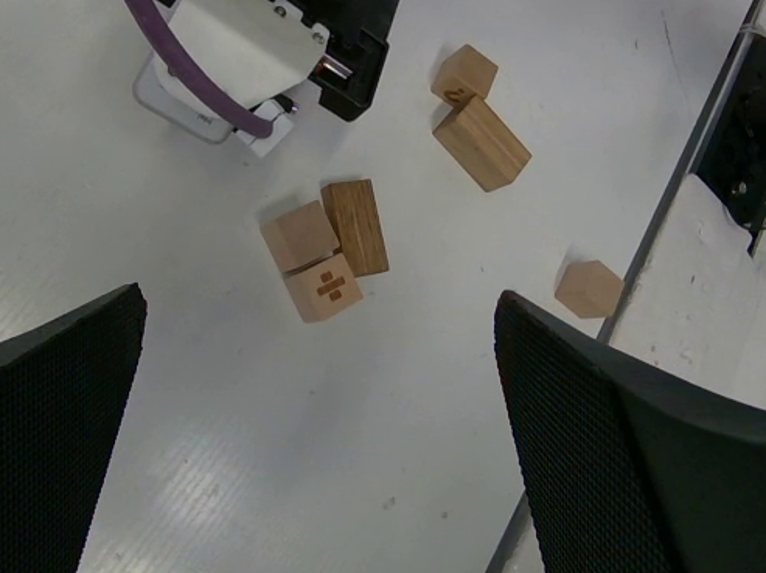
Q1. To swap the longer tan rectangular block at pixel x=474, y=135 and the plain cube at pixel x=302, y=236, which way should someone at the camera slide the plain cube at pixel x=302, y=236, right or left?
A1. right

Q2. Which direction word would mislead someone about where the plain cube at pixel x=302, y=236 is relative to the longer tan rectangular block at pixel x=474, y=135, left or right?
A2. right

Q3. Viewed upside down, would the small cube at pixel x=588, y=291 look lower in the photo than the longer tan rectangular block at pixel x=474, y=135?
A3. no

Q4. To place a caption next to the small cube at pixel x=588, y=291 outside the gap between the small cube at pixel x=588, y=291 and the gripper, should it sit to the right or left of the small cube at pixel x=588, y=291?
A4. right

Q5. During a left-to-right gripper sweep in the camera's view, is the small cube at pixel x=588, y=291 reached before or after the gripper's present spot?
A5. after

